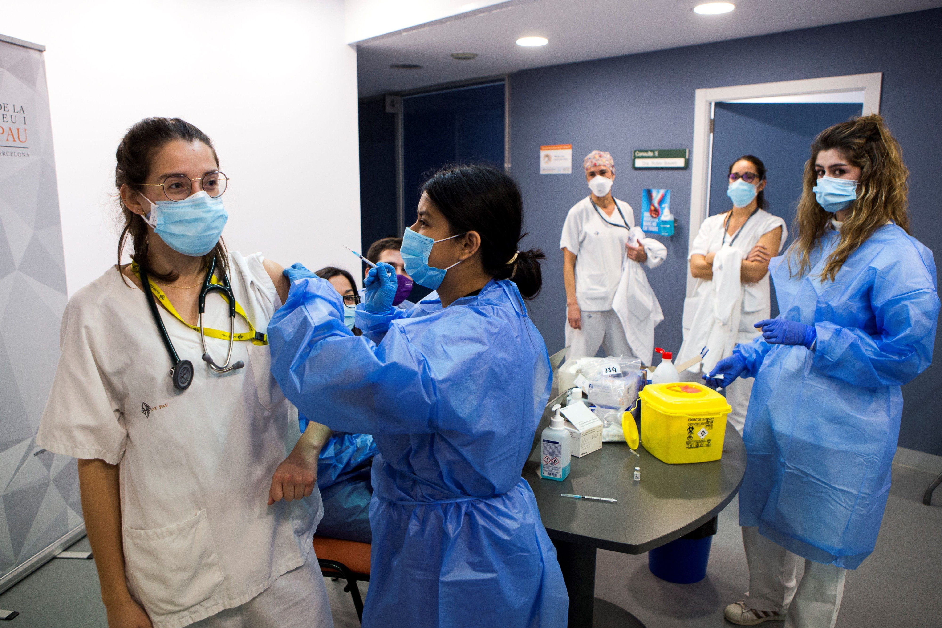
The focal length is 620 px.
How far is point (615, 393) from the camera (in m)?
1.982
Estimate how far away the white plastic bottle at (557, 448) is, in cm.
160.2
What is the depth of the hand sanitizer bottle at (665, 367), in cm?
213.5
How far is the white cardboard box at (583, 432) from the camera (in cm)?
176.5
